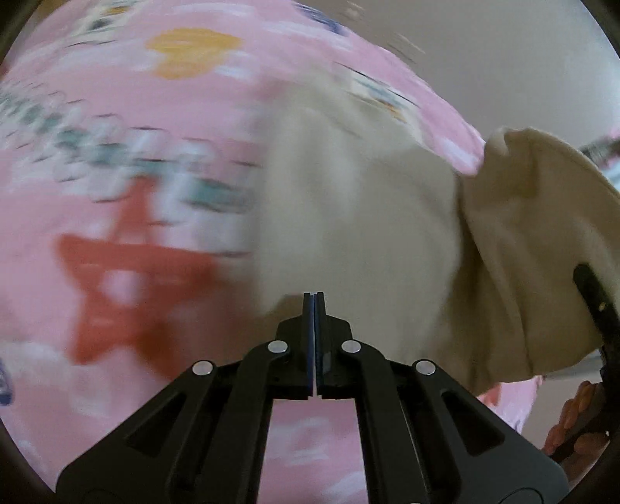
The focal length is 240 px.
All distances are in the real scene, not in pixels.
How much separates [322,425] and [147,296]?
0.184m

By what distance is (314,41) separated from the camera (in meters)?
0.326

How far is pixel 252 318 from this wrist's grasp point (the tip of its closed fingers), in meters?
0.062

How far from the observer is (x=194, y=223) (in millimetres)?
179

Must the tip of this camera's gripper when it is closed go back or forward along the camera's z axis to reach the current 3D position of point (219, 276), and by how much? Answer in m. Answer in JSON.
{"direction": "forward", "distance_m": 0.042}

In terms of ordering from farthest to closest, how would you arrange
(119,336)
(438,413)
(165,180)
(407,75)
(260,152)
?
1. (407,75)
2. (260,152)
3. (165,180)
4. (119,336)
5. (438,413)

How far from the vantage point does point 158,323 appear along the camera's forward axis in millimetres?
146

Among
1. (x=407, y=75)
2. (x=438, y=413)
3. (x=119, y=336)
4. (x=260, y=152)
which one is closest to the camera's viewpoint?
(x=438, y=413)

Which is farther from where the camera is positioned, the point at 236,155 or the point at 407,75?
the point at 407,75

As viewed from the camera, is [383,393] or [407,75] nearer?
[383,393]

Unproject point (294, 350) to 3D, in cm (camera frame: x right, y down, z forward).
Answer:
(-0.6, 3.9, 8.0)

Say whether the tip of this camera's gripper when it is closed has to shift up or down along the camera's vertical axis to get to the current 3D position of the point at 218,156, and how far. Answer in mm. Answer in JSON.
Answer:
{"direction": "up", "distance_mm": 115}

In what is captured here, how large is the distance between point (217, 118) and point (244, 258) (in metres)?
0.155

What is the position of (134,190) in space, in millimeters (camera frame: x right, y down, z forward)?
(-157, -46, 166)

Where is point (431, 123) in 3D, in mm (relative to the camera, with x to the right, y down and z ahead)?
(228, -222, 365)

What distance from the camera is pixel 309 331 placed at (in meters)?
0.090

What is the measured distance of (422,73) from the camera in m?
1.005

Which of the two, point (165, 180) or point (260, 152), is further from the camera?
point (260, 152)

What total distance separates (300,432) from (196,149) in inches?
10.81

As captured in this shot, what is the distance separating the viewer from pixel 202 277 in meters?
0.168

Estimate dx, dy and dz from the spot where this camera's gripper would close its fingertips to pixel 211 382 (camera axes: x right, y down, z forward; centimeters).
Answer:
(-3.0, 0.8, -7.2)

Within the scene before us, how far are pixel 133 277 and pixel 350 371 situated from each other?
169 millimetres

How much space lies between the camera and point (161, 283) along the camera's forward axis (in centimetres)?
15.5

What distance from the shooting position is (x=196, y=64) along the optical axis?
0.226 meters

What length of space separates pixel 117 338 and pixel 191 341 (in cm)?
6.5

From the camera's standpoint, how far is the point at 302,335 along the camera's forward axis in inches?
3.42

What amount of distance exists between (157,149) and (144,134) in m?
0.034
